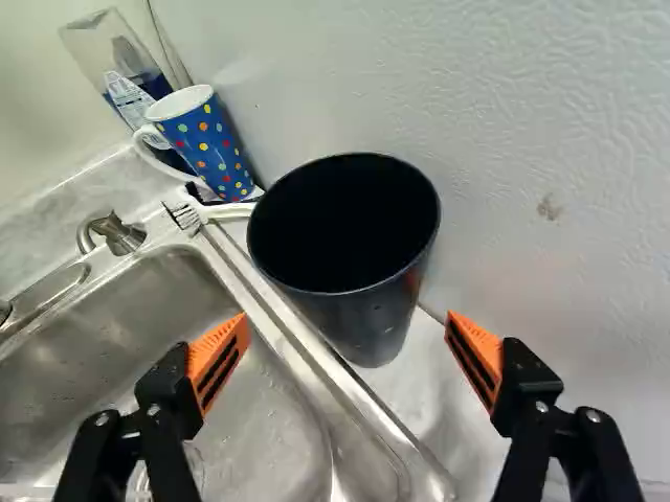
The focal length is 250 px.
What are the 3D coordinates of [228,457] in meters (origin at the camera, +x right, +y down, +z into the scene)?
(-0.182, 0.308, 0.384)

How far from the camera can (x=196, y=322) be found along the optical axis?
18.34 inches

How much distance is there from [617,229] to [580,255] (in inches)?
0.74

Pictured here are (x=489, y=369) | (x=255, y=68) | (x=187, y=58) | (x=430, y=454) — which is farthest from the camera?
(x=187, y=58)

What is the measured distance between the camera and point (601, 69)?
2.71 inches

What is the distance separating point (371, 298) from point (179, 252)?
384 mm

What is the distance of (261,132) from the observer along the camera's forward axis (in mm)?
298

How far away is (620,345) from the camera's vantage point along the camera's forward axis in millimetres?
117

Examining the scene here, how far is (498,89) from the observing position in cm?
9.2

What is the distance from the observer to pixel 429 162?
0.138 m

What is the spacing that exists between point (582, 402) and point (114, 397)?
2.091 feet

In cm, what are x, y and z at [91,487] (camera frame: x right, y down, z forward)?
(-8.3, 7.4, 7.6)

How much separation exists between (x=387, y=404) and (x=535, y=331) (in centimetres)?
12.6

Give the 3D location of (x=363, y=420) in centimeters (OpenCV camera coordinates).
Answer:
(1.5, 13.3, 20.5)

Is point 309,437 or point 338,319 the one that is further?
point 309,437

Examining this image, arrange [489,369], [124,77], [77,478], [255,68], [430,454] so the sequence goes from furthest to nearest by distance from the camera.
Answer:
[124,77], [255,68], [430,454], [489,369], [77,478]

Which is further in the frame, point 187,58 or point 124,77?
point 187,58

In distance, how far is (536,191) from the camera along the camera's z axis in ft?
0.343

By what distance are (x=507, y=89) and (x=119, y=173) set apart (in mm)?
531

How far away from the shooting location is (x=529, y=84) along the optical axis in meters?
0.084

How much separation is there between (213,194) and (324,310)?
38.3 centimetres

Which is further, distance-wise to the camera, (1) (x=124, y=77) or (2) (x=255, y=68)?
(1) (x=124, y=77)

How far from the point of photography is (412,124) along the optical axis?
0.131 metres
